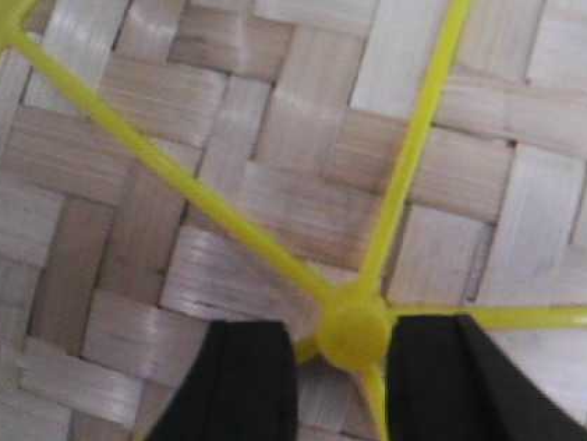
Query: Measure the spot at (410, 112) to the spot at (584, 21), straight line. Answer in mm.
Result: about 44 mm
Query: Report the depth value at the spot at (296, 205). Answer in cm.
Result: about 14.0 cm
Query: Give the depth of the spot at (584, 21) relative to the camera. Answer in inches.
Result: about 5.6 in
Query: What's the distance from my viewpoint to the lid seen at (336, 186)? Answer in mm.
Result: about 139 mm
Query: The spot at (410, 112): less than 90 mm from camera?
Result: no
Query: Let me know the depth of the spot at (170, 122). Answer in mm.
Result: about 145 mm
